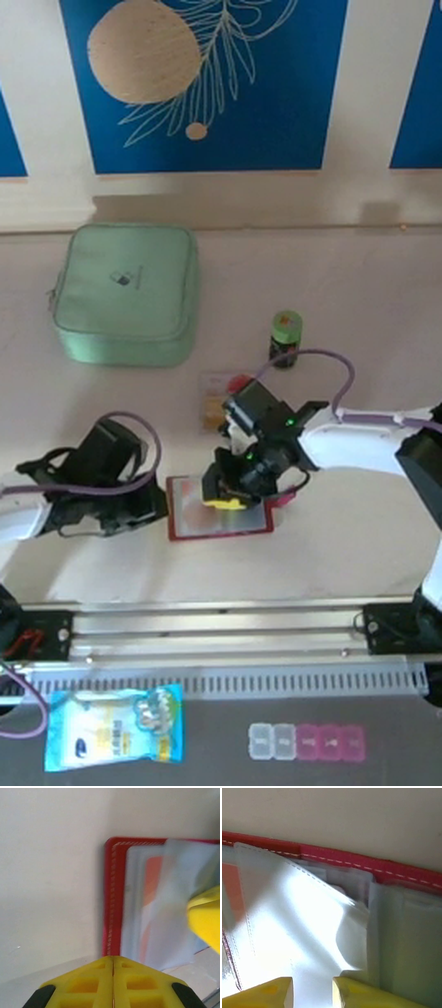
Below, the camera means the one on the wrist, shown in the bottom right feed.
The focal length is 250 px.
Robot, how far up or down in your own frame do you need to shift to line up with the card at <230, 883>? Round it. Write numbers in words.

up by three centimetres

Side of the card at <230, 883> with respect to the end effector: left or right?

left

What is the remaining forward travel for the fingers to reach the card at <230, 883>? Round it. Write numbers in words.

three centimetres

